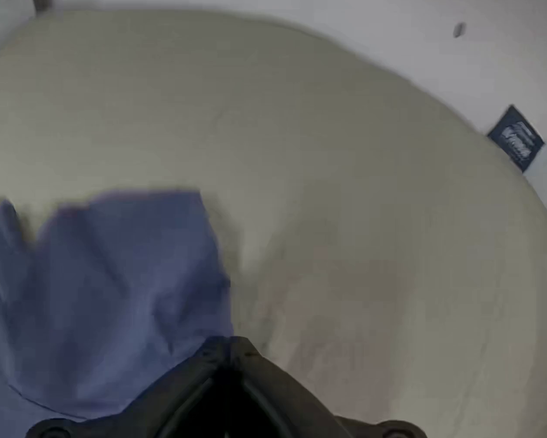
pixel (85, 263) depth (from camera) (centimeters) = 14.0
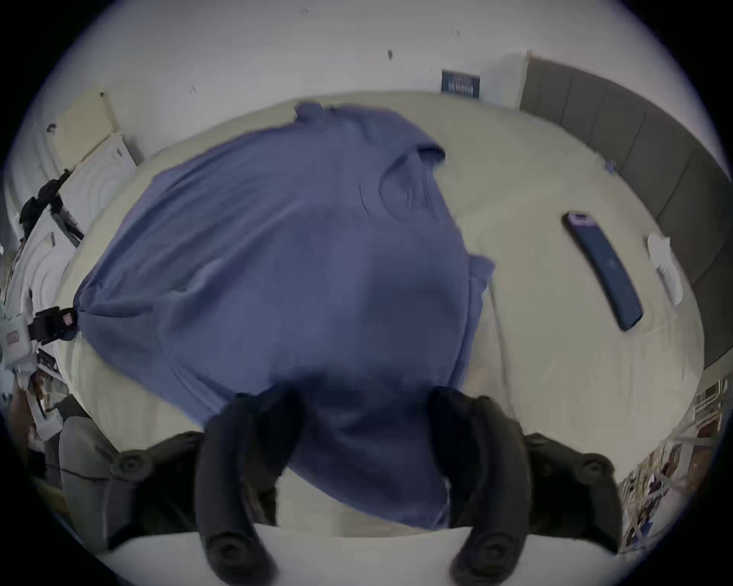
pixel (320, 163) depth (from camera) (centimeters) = 24.8
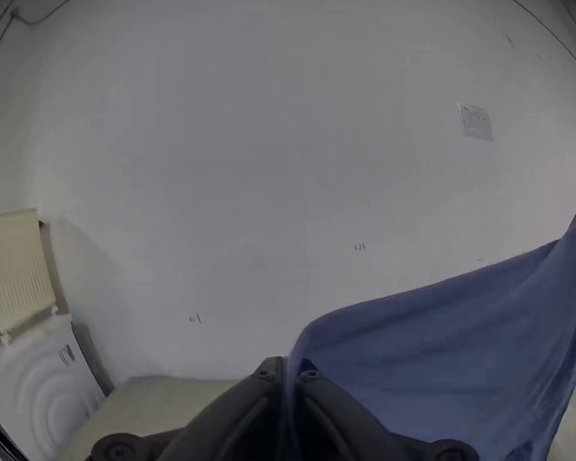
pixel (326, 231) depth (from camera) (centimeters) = 80.0
